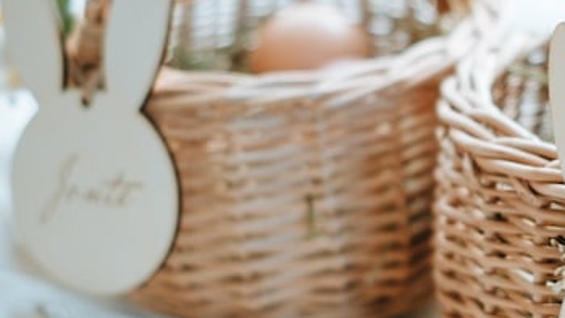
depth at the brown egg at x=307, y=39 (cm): 85.4
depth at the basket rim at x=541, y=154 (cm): 62.0
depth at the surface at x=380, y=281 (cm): 76.6
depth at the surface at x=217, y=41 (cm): 92.7
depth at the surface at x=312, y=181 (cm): 72.8
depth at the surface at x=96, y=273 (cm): 74.0
